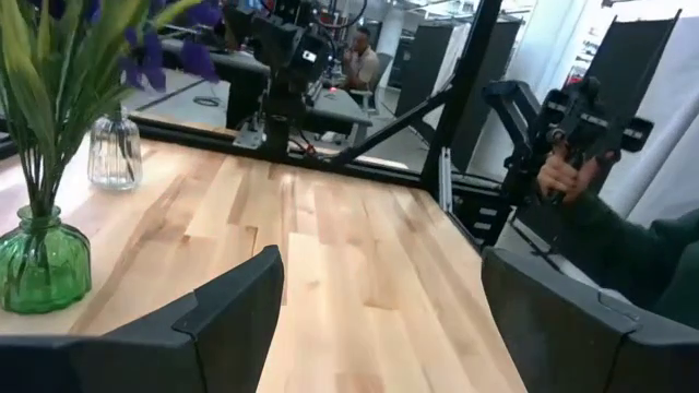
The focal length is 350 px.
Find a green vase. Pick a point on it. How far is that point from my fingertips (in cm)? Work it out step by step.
Where the fingertips would meet: pixel (385, 261), depth ≈ 11.0 cm
Green vase: pixel (45, 249), depth ≈ 29.0 cm
Ahead = object depth − fingertip depth = 29.0 − 11.0 = 18.0 cm
Right of the fingertips ≈ -26.5 cm
Down from the fingertips ≈ 2.2 cm
Total distance = √(ahead² + right² + down²) = √(18.0² + (-26.5)² + 2.2²) = 32.1 cm
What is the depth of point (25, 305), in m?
0.289
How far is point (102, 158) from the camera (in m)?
0.478
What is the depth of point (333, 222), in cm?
57.5
